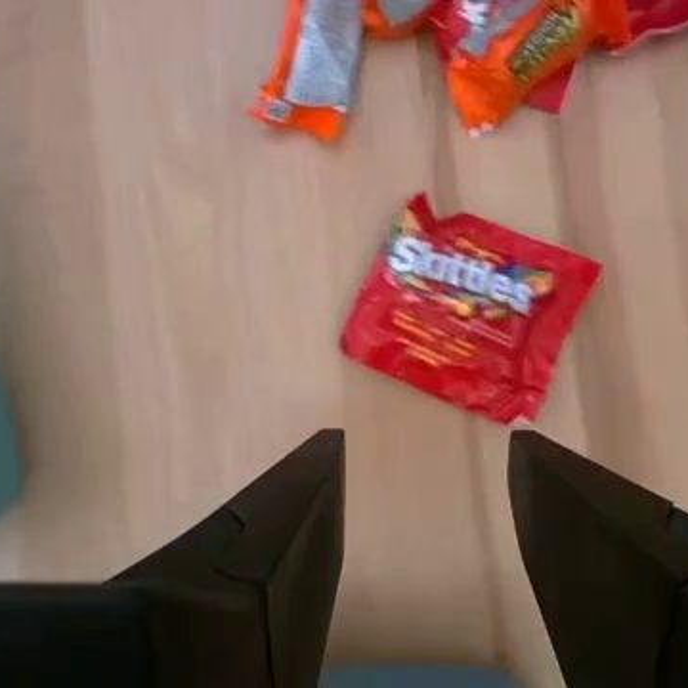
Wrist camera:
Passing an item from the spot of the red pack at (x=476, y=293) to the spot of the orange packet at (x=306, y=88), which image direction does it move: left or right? left
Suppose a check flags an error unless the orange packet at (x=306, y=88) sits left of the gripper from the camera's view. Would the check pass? yes
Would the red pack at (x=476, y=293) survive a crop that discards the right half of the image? no
